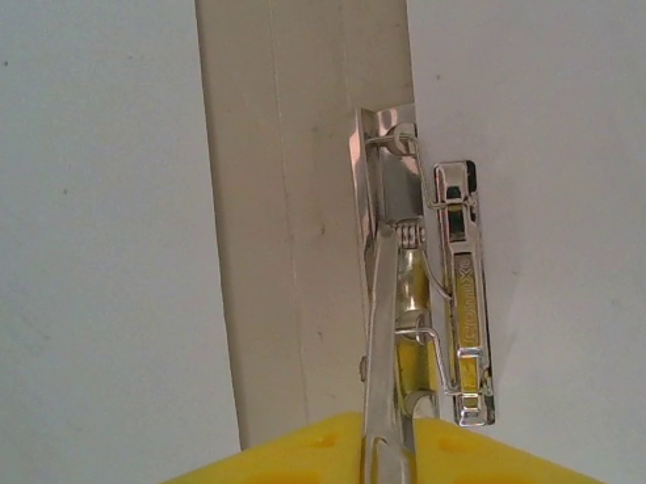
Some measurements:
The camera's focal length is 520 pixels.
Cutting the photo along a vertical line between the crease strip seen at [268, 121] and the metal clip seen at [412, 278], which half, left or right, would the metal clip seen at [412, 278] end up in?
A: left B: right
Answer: B
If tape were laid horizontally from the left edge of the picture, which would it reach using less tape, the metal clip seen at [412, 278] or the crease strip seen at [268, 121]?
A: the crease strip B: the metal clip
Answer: A
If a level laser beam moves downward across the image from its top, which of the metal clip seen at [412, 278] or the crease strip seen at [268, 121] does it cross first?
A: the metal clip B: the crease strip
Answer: B
